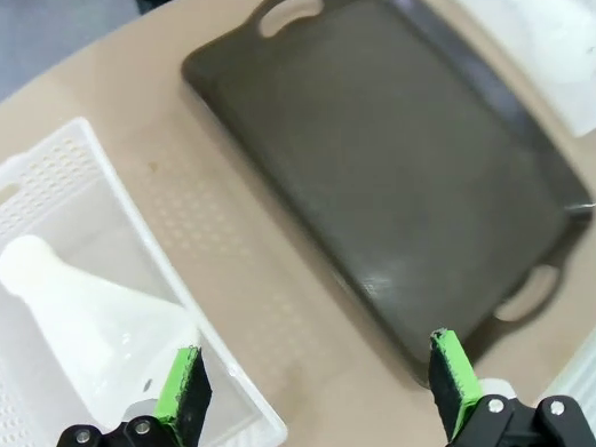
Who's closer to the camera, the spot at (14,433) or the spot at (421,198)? spot at (14,433)
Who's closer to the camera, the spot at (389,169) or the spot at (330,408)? spot at (330,408)
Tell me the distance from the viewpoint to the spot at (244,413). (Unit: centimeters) 31.1
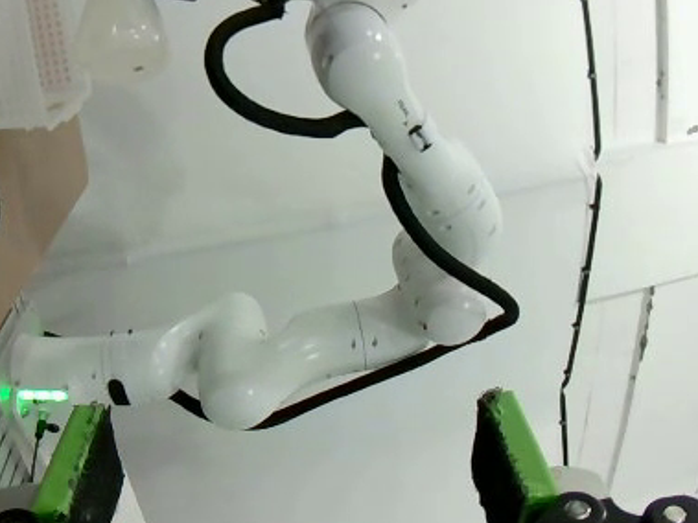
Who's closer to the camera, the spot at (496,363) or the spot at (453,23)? spot at (453,23)
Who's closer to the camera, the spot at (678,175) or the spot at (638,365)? spot at (678,175)
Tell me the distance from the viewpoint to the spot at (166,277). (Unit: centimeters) 200.2
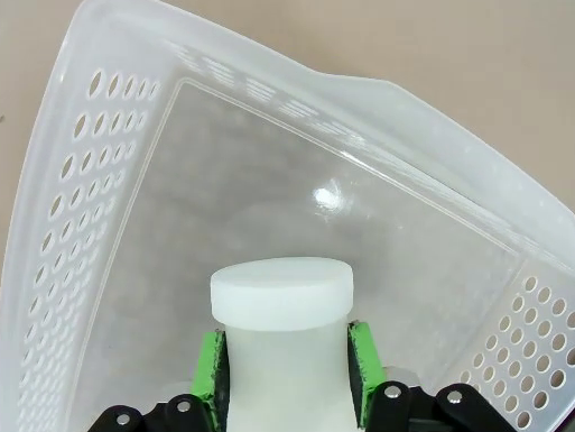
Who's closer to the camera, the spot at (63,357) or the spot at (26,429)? spot at (26,429)
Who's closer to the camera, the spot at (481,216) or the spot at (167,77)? spot at (167,77)
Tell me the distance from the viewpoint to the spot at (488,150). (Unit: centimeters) 9.1
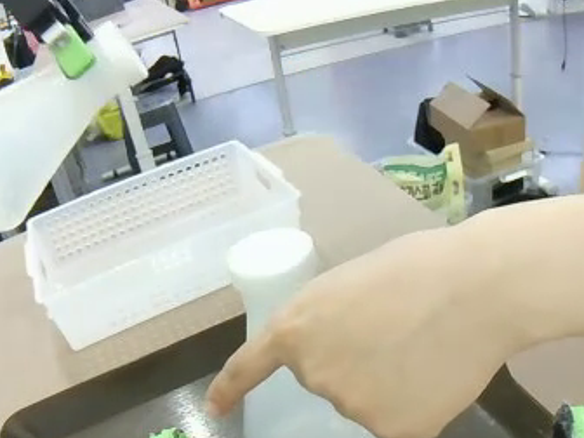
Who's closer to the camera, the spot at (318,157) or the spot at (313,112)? spot at (318,157)
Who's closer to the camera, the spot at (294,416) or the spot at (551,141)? spot at (294,416)
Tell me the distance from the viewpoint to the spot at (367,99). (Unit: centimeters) 361.9
